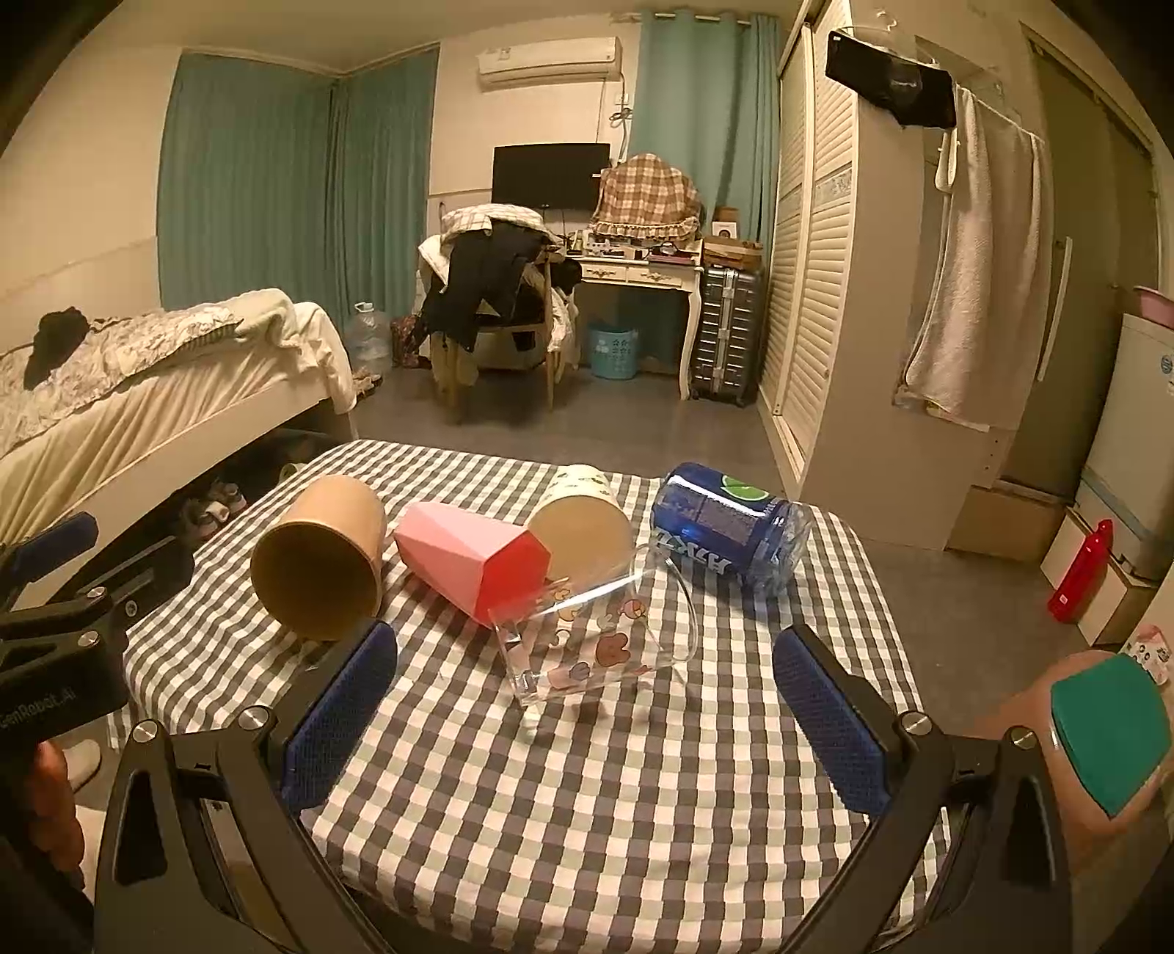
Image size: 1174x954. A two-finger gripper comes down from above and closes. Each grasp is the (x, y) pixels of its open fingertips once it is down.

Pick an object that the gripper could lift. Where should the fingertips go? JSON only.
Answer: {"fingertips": [[629, 698], [641, 589]]}

